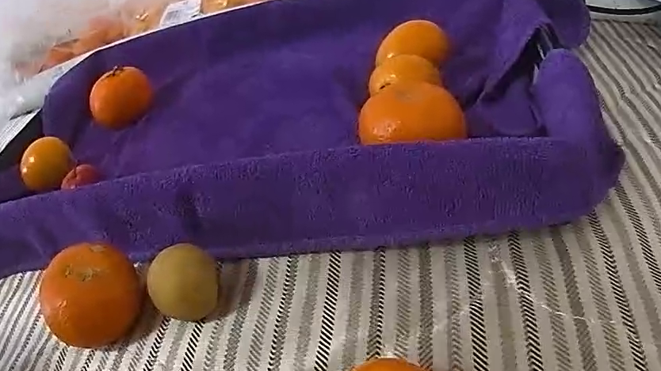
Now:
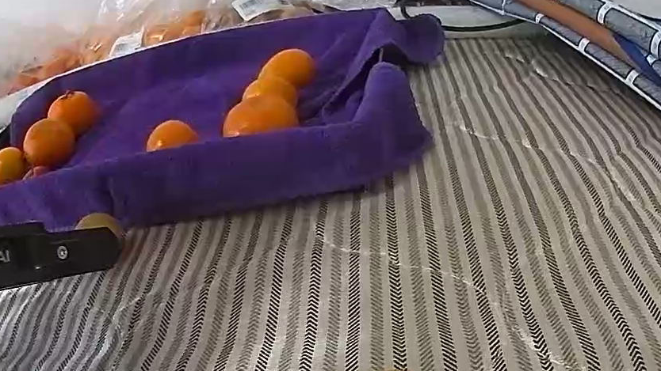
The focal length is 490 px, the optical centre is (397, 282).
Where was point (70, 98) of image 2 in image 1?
[118, 75]
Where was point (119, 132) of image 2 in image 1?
[185, 120]
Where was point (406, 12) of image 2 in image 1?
out of view
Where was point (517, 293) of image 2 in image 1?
out of view
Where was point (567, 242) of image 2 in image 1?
out of view
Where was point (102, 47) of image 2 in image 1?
[150, 16]
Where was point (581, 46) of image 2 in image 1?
out of view
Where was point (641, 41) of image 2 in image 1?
out of view
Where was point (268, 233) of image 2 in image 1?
[446, 283]
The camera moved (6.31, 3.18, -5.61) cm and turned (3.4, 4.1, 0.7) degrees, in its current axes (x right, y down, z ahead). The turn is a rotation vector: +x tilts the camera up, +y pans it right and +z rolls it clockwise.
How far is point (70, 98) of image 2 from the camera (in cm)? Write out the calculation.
In image 1: (118, 75)
Lens distortion: too large to triangulate
Depth ≈ 30.0 cm
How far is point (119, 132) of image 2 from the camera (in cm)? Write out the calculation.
In image 1: (185, 120)
Lens distortion: too large to triangulate
Depth ≈ 30.5 cm
